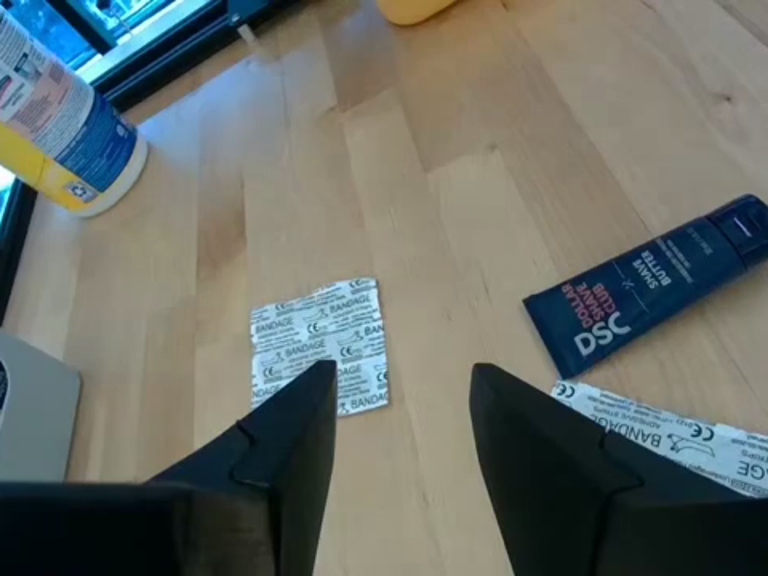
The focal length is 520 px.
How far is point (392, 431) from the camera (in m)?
0.264
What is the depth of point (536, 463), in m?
0.075
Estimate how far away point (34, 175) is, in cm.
45.9
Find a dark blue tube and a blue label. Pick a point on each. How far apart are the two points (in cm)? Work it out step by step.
Dark blue tube: at (597, 311), depth: about 23.4 cm
Blue label: at (96, 154), depth: about 46.8 cm
Offset in the image plane: about 37.0 cm
Depth offset = 46.8 - 23.4 = 23.4 cm
Straight-line distance = sqrt(offset in the image plane^2 + depth offset^2) = sqrt(37.0^2 + 23.4^2) = 43.8 cm
